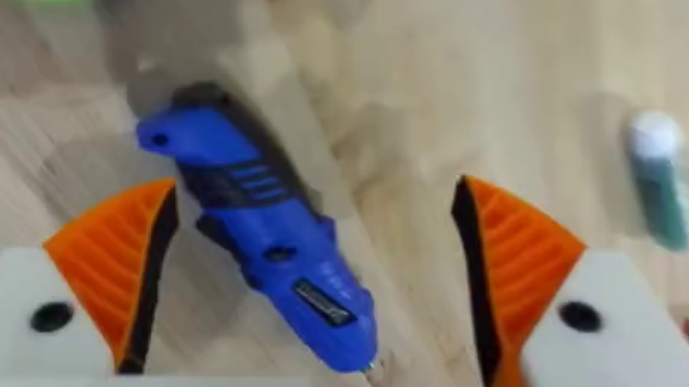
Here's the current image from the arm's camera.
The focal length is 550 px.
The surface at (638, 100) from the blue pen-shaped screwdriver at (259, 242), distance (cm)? About 29.4 cm
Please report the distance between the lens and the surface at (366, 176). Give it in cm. About 32.8 cm
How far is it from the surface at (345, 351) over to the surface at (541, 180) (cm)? About 18.3 cm
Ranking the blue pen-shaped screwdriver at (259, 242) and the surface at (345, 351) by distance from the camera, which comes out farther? The surface at (345, 351)
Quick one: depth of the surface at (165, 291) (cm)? About 30.4 cm
